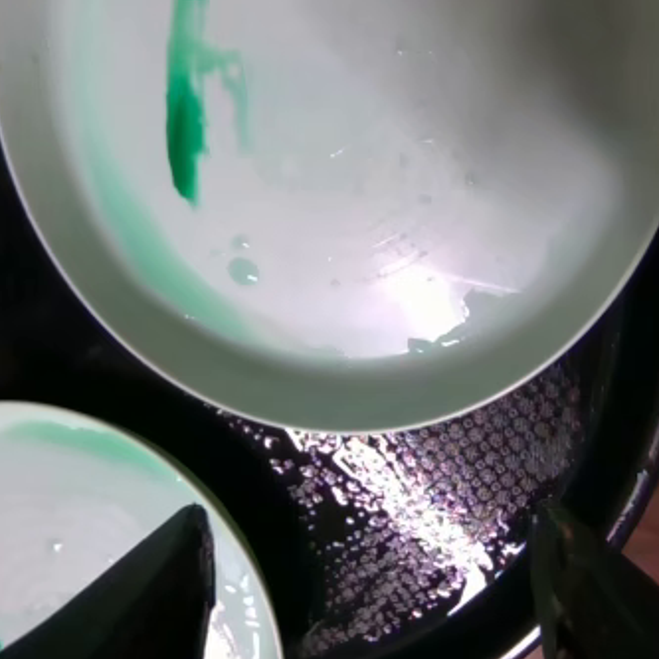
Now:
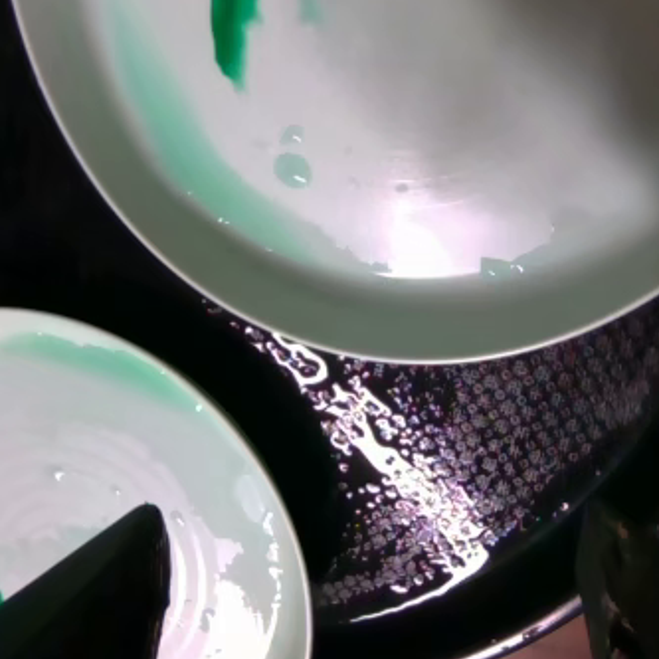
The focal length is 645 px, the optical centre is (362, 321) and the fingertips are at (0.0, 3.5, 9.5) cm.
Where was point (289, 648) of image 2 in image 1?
out of view
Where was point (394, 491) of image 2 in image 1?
[358, 547]
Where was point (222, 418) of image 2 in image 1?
[199, 488]
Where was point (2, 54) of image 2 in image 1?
out of view
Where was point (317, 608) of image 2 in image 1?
out of view
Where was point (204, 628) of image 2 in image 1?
out of view
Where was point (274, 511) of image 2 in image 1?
[249, 573]
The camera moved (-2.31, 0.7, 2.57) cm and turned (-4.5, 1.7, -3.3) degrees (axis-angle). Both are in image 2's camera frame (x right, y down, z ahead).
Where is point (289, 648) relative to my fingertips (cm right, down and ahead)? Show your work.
Same point in image 1: out of view, so can't triangulate
Depth ~ 20.6 cm
Right of the camera = (x - centre x) * depth / focal length = (289 - 362) * 20.6 / 645 = -2.3 cm
Down from the camera = (y - centre y) * depth / focal length = (648 - 321) * 20.6 / 645 = 10.4 cm
From the fingertips = (right, down, depth) - fingertips = (-2.3, 10.4, 20.6) - (0.0, 3.5, 9.5) = (-2.3, 6.9, 11.1) cm
Between the fingers? no
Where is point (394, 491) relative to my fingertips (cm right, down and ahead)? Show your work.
Same point in image 1: (358, 547)
Lens distortion: small
Without the rotation = (358, 547) rotated by (4.5, -1.7, 3.3) degrees = (328, 491)
Parallax in x = 328 - 394 = -66 px
Pixels from centre = 328 - 362 = -34 px
Depth = (focal length * move right - pixels from centre * move ahead) / parallax = (645 * (-2.31) - (-34) * 2.57) / (-66) = (-1489.95 - (-87.38)) / (-66) = -1402.57 / (-66) = 21.3 cm
Right of the camera = (x - centre x) * depth / focal length = (394 - 362) * 21.3 / 645 = 1.1 cm
Down from the camera = (y - centre y) * depth / focal length = (491 - 321) * 21.3 / 645 = 5.6 cm
From the fingertips = (right, down, depth) - fingertips = (1.1, 5.6, 21.3) - (0.0, 3.5, 9.5) = (1.1, 2.1, 11.8) cm
Between the fingers? no
